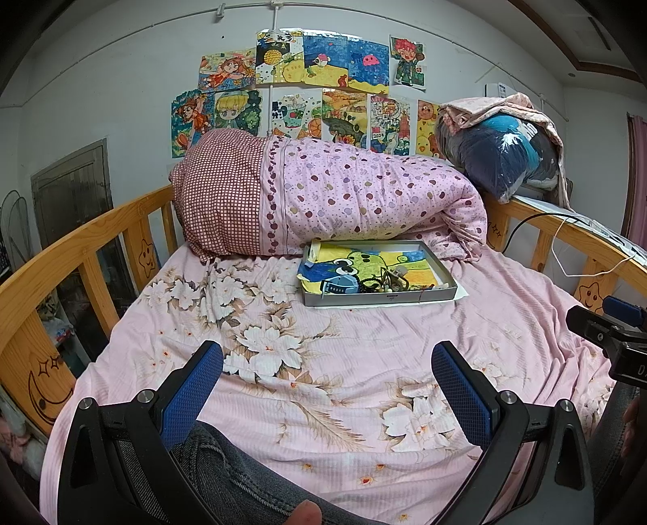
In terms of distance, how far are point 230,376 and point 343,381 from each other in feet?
0.518

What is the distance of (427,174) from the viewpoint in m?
0.637

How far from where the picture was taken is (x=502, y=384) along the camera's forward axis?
0.288 meters

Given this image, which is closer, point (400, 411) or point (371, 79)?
point (400, 411)

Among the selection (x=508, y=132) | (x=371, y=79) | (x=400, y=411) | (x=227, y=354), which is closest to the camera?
(x=400, y=411)

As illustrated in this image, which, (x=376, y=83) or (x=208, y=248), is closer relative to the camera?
(x=208, y=248)

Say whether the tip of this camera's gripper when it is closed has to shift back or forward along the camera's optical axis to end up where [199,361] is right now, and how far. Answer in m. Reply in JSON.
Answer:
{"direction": "back", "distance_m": 0.043}

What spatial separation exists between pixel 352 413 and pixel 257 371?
0.154m

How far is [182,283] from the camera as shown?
1.673 feet

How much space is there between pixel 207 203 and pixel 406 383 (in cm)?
60.8

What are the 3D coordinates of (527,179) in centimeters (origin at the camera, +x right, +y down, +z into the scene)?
(76.3, -35.0, 65.3)

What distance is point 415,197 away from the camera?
0.613 m

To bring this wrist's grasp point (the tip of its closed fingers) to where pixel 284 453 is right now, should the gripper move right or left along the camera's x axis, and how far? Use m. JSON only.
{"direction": "left", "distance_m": 0.043}

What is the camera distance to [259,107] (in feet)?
3.373

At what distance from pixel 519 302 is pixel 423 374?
13.31 inches

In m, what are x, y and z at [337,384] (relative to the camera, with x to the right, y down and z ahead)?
(0.018, 0.156, 0.320)

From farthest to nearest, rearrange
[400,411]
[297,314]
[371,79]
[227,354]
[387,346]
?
[371,79] → [297,314] → [387,346] → [227,354] → [400,411]

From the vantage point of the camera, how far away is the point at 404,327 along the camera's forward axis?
44.0cm

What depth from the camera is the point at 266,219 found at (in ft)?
1.983

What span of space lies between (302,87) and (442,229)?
1.005 metres

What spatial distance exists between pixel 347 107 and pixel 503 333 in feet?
4.157

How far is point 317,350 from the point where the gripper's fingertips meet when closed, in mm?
271

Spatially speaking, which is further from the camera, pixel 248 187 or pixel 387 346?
pixel 248 187

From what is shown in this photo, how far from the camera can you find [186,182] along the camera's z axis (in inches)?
23.55

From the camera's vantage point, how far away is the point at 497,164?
57.5cm

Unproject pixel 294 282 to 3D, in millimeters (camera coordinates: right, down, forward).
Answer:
(-71, 23, 578)

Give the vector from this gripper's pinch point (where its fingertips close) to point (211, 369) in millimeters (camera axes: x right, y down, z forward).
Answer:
(-50, 9, -34)
